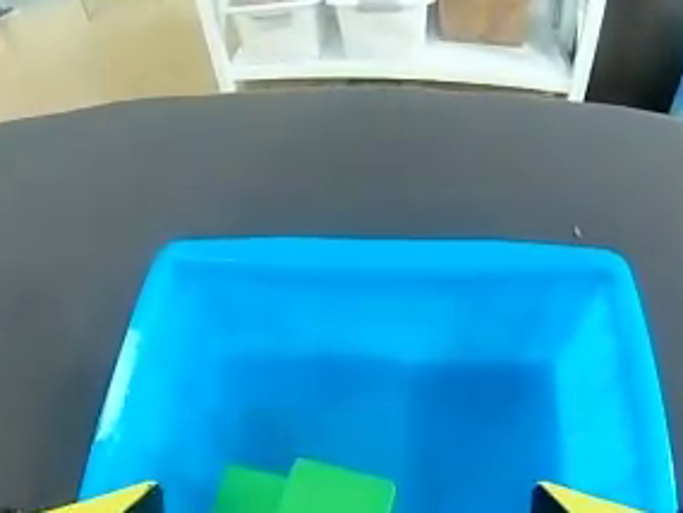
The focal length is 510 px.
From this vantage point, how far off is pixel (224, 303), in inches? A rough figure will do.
8 inches
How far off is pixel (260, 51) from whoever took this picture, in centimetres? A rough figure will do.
146 centimetres
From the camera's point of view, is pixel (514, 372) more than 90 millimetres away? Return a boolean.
true
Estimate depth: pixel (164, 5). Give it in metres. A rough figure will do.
2.37 metres
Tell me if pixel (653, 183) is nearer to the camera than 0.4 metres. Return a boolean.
true
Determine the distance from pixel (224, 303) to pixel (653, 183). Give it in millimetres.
265 millimetres
